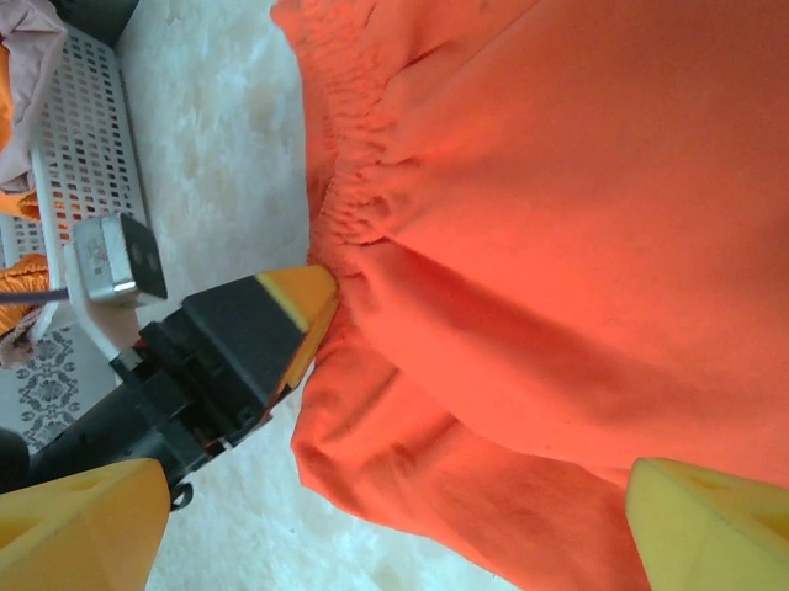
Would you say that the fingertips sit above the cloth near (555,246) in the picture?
no

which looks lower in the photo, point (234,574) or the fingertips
point (234,574)

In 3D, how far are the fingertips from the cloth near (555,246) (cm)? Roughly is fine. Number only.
10

